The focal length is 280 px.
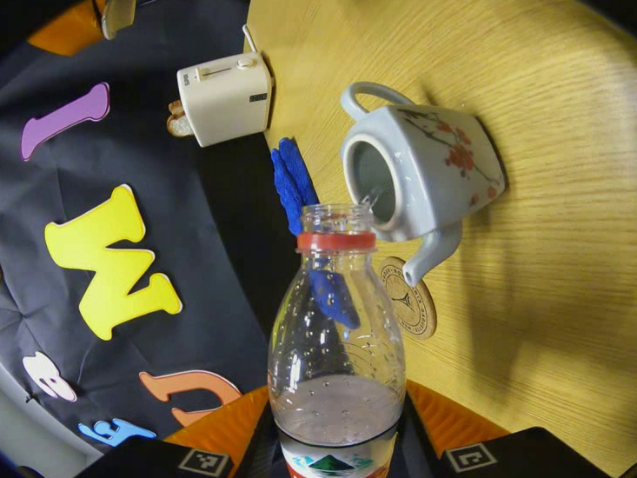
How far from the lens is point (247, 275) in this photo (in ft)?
1.858

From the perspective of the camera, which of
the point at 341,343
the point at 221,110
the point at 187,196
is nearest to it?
the point at 341,343

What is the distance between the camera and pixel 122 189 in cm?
50.5

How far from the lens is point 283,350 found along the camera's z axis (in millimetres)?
92

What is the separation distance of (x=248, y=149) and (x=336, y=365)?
1.918ft

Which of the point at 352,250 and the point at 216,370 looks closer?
the point at 352,250

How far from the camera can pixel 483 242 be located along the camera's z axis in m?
0.148

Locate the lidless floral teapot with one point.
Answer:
[422, 174]

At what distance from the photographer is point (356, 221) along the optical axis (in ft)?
0.314

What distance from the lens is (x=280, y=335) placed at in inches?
3.77

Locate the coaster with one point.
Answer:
(414, 299)

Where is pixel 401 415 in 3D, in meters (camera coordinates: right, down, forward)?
(0.035, 0.086, 0.092)

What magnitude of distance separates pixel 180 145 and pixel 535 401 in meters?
0.726

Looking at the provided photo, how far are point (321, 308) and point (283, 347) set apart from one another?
23mm

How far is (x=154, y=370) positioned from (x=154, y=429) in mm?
311

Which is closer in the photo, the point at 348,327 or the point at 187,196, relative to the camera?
the point at 348,327

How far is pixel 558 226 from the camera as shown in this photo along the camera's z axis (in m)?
0.095

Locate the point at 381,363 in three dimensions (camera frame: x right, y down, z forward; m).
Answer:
(0.022, 0.050, 0.087)

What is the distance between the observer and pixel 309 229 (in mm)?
98
